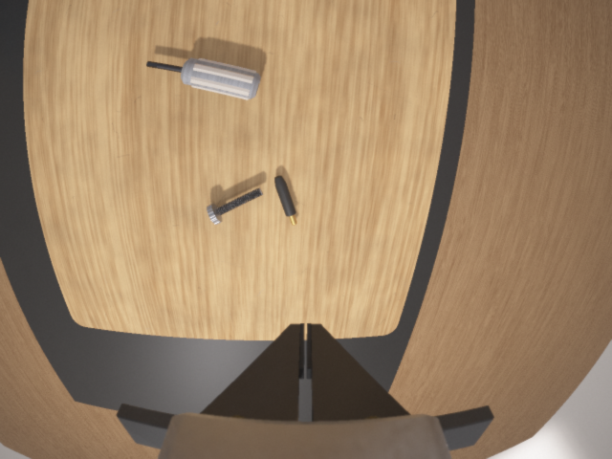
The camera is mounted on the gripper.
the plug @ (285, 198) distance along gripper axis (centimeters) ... 15.4
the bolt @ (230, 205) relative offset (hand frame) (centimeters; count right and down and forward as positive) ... (-6.6, -1.1, 14.6)
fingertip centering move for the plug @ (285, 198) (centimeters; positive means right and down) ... (-1.8, -1.4)
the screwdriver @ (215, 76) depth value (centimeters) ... 20.5
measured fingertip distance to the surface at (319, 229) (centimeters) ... 17.2
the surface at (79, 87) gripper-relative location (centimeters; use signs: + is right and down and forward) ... (-20.9, -13.3, 13.6)
